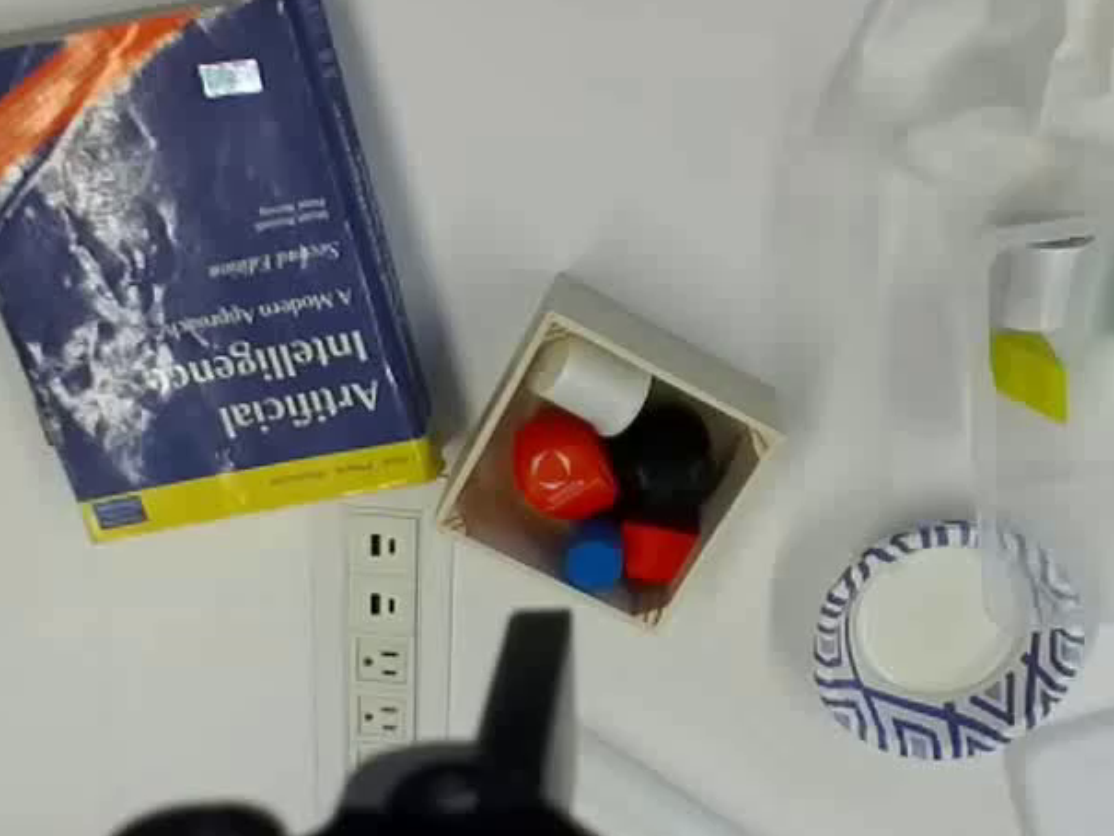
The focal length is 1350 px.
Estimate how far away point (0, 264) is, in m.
0.644
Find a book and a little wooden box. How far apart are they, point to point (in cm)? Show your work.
Book: at (231, 210), depth: about 63.9 cm
Little wooden box: at (673, 361), depth: about 69.0 cm
Offset across the image: about 21.9 cm
Depth offset = 69.0 - 63.9 = 5.1 cm
Straight-line distance = sqrt(offset across the image^2 + depth offset^2) = sqrt(21.9^2 + 5.1^2) = 22.5 cm
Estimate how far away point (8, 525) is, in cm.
75.7
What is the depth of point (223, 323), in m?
0.662
